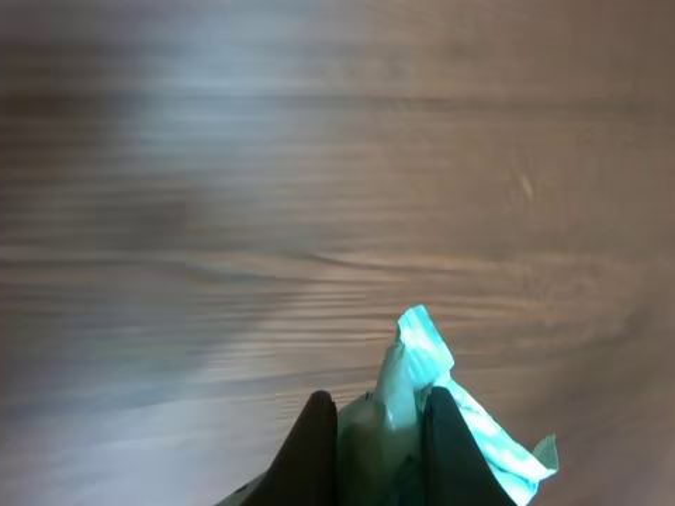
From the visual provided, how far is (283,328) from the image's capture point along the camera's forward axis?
25.4 cm

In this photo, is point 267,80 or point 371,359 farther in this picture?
point 371,359

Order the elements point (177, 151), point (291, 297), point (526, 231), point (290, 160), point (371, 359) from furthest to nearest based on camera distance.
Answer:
1. point (526, 231)
2. point (371, 359)
3. point (291, 297)
4. point (290, 160)
5. point (177, 151)

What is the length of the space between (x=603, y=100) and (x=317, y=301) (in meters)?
0.238

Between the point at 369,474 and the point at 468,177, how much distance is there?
23.1 cm

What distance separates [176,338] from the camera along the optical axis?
23.2 centimetres

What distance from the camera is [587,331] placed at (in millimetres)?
364

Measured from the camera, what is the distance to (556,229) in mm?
317

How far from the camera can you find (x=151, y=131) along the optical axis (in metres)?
0.202

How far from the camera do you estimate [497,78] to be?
0.262 m

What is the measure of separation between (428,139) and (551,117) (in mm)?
95

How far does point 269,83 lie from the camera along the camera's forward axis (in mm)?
215

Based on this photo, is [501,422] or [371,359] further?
[501,422]

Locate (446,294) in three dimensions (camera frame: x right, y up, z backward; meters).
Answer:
(0.071, -0.027, -0.293)

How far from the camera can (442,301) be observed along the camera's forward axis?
29.3cm

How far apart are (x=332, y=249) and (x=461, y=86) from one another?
0.387ft

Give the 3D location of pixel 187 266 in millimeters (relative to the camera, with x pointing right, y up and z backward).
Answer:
(-71, -6, -224)

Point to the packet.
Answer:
(411,368)
